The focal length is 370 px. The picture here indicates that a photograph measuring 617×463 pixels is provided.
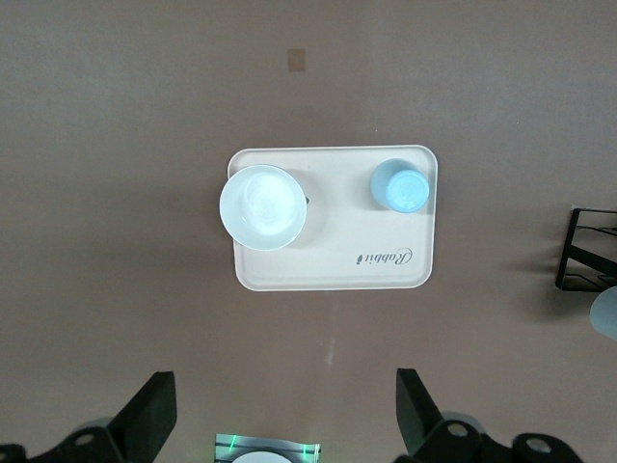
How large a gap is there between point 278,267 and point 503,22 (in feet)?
1.548

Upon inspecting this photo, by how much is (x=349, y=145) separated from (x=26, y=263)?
0.550m

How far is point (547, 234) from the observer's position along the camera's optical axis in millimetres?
576

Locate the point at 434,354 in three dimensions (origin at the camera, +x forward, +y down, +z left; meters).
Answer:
(0.630, 0.201, -0.208)

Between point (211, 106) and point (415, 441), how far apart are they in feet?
1.698

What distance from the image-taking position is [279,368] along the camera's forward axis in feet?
2.104

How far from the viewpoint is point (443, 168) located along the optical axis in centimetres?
55.3

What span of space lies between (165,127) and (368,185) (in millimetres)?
311

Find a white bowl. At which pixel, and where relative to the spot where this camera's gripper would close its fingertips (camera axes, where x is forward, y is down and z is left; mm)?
(262, 205), offset (387, -106, 62)

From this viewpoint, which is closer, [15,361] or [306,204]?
[306,204]

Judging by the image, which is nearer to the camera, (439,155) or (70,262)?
(439,155)

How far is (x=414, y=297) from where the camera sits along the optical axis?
1.985ft

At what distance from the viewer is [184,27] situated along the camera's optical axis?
51.0 cm

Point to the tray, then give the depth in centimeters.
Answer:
[329, 260], 58.9 centimeters

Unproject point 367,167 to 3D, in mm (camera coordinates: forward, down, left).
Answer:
(554, -101, -83)

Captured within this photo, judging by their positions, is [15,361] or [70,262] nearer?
[70,262]

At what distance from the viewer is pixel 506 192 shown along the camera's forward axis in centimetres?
56.1

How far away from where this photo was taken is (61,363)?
64.5 centimetres

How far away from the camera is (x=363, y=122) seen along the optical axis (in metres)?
0.539
